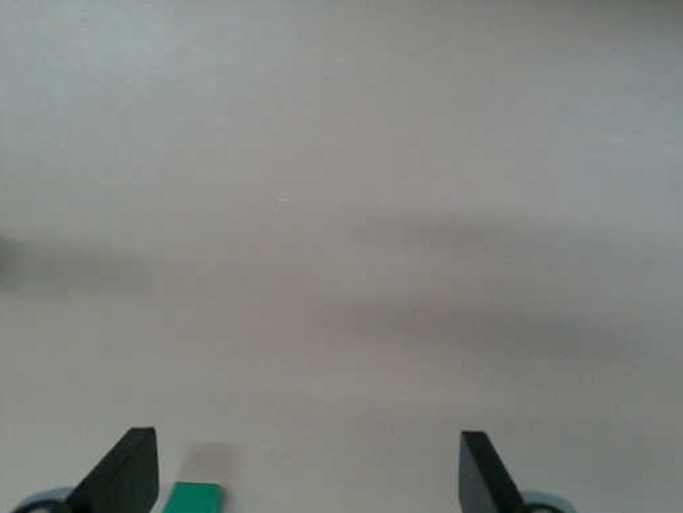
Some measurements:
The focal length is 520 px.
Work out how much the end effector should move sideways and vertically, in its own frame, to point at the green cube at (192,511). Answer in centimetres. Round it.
Left: 15 cm, down: 25 cm.

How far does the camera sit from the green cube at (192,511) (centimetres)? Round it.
53 cm.

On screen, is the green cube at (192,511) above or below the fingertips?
Below.

